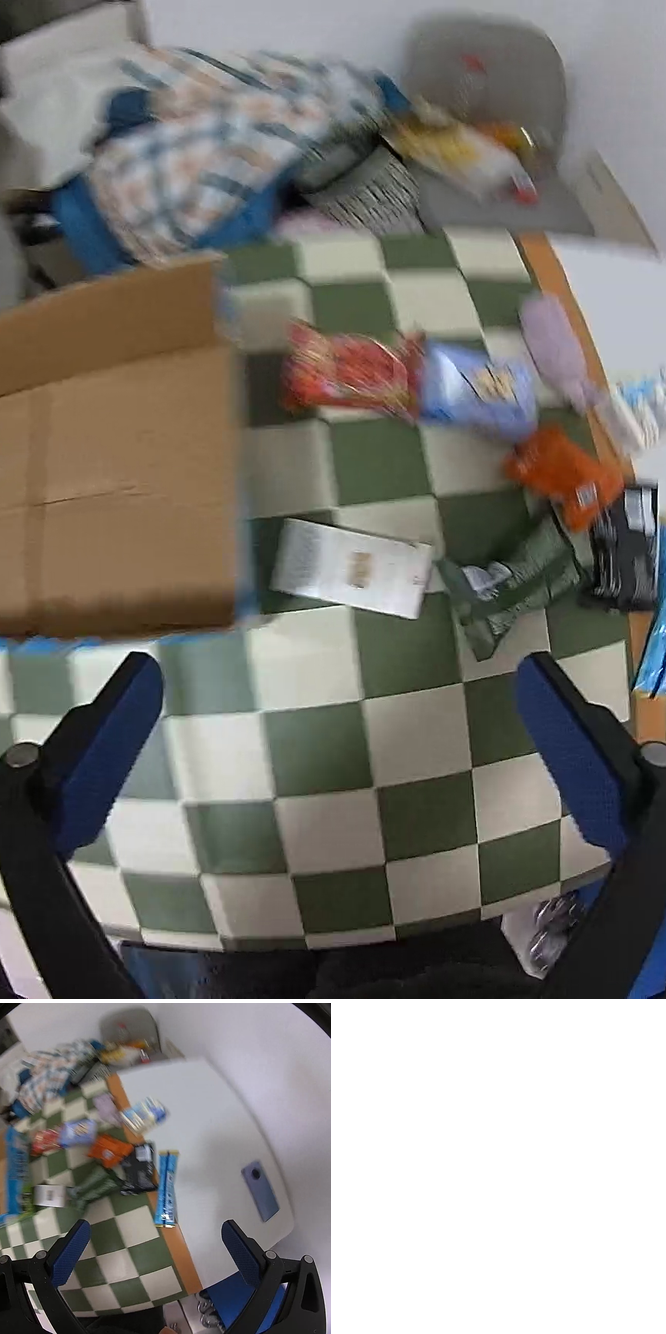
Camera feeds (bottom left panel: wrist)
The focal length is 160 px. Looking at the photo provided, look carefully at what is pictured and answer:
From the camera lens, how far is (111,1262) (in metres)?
0.298

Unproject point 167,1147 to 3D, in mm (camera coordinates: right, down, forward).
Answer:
(6, -52, 384)

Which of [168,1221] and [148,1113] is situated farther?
[148,1113]

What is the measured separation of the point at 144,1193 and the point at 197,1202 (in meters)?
0.124

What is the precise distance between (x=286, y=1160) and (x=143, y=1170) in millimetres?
412

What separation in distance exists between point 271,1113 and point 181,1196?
36.2 cm

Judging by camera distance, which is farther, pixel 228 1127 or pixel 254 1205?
pixel 228 1127

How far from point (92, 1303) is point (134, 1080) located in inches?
26.23

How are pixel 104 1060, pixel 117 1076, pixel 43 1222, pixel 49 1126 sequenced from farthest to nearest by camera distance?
pixel 104 1060
pixel 117 1076
pixel 49 1126
pixel 43 1222

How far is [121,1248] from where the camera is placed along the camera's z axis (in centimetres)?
31.0

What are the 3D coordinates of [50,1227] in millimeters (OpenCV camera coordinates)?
(-295, 150, 304)

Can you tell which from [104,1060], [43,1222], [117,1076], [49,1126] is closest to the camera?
[43,1222]

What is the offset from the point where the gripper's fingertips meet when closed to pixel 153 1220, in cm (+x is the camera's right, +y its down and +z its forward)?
(-1.9, 7.3, 20.7)

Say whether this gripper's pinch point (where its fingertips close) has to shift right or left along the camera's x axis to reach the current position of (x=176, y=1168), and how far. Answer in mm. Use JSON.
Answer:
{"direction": "right", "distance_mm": 33}

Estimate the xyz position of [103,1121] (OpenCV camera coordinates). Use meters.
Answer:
(-0.166, -0.129, 0.394)

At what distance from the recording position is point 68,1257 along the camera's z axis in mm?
70

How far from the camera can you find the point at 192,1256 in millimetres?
318

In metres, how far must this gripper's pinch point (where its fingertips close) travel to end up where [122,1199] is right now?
0.234

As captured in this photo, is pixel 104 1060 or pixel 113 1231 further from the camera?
pixel 104 1060

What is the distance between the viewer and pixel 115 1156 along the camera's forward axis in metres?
0.348

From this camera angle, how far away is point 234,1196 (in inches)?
14.28

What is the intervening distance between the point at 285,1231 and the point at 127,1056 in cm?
113.7

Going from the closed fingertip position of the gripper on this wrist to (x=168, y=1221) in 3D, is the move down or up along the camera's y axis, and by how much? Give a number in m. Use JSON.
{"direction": "down", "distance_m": 0.071}

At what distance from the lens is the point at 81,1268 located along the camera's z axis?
0.284m

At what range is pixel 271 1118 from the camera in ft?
1.236

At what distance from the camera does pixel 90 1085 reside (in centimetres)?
43.1

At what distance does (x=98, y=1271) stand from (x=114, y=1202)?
178 mm
